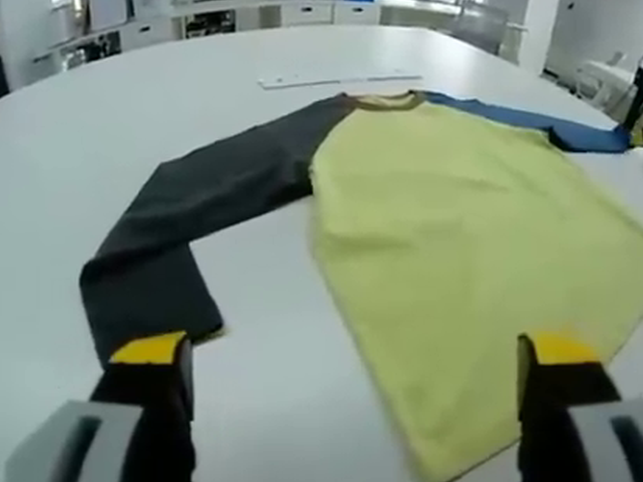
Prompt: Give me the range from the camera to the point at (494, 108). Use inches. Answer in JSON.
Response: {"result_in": 17.6}

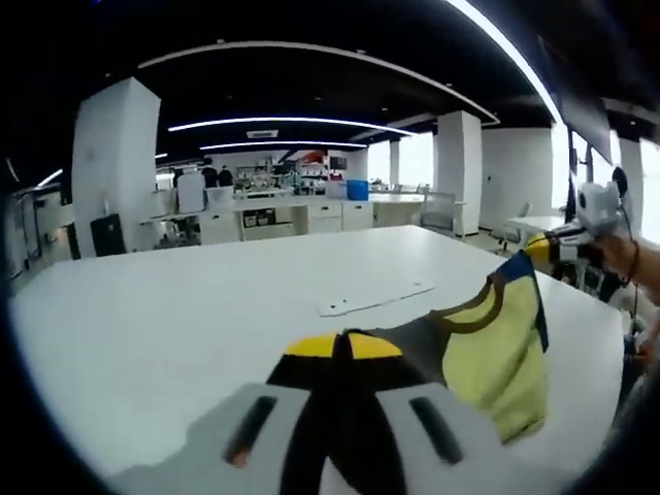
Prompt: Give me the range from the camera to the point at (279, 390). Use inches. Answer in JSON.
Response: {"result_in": 2.4}

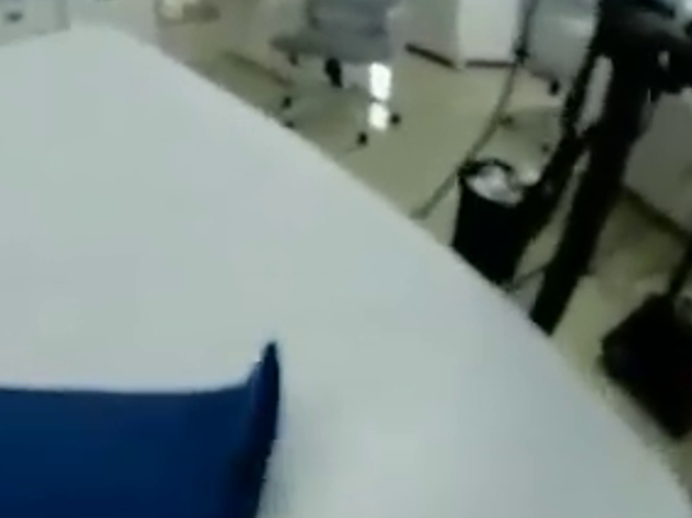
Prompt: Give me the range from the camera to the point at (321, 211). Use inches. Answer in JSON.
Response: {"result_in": 11.1}

